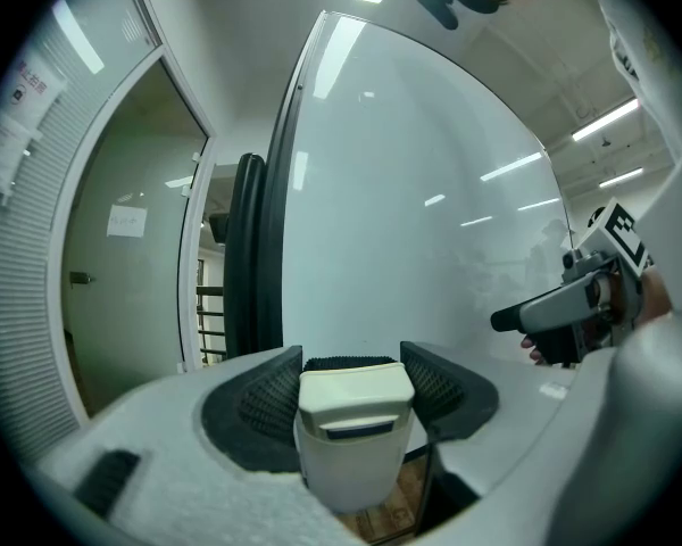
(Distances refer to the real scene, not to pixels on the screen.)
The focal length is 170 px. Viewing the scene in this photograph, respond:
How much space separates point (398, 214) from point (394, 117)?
0.441 ft

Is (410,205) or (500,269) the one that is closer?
(410,205)

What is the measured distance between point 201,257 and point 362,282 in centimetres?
504.0

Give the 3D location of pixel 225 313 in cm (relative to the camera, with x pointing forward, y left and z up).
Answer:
(10.3, 7.8, -2.8)

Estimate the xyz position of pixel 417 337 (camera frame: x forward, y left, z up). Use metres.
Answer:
(0.152, -0.073, -0.063)

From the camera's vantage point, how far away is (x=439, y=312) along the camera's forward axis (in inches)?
6.29

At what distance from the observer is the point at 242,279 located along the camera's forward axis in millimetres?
108

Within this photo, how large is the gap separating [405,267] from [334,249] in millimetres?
67

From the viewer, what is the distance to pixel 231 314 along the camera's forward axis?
10.3 centimetres

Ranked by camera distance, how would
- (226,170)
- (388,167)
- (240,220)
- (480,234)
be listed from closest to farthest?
1. (240,220)
2. (388,167)
3. (480,234)
4. (226,170)

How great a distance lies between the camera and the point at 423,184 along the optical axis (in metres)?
0.161

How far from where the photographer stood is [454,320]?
0.165m

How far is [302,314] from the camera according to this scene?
0.417 feet

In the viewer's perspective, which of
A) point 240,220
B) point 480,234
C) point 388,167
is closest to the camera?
point 240,220

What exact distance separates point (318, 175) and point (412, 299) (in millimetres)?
139

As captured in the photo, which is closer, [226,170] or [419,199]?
[419,199]

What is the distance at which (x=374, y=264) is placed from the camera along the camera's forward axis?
0.143 metres

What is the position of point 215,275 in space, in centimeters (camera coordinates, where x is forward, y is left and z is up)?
(378.2, 315.8, -9.6)

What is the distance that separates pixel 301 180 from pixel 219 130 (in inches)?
77.32

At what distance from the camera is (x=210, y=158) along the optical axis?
114.7cm

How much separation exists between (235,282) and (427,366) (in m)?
0.120

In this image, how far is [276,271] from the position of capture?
12.2 cm

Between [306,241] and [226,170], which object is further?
[226,170]
